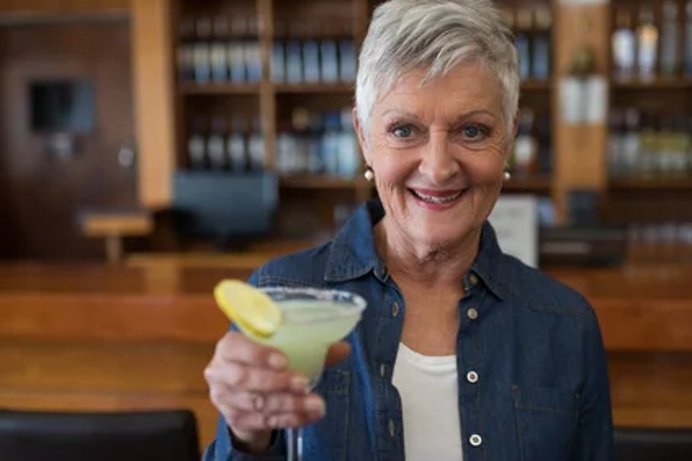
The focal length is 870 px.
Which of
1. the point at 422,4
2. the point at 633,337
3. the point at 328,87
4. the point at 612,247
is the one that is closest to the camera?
the point at 422,4

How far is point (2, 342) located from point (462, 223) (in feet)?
5.05

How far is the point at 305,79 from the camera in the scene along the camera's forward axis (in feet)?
17.7

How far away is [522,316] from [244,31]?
4695mm

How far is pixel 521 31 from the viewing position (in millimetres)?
5210

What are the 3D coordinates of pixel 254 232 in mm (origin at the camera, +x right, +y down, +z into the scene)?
(-492, 14, 4725)

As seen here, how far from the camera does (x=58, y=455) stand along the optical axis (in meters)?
1.63

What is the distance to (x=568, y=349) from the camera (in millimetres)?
1252

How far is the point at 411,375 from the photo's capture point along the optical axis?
122 centimetres

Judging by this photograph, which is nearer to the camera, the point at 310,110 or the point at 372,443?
the point at 372,443

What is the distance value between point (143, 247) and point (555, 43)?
262cm

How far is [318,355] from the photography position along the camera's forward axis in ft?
3.46

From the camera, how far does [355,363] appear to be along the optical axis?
48.2 inches

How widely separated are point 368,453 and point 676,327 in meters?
1.03

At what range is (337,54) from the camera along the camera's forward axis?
536 cm

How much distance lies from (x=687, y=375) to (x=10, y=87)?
555 cm

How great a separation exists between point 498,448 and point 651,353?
40.1 inches

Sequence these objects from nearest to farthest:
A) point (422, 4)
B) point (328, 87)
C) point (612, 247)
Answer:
point (422, 4)
point (612, 247)
point (328, 87)

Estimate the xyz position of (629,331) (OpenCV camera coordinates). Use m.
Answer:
(0.64, 0.23, 1.94)

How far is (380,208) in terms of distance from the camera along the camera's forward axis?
140cm

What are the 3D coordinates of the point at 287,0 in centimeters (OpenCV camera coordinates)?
(-38, -149, 570)

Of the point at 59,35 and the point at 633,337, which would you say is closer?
the point at 633,337
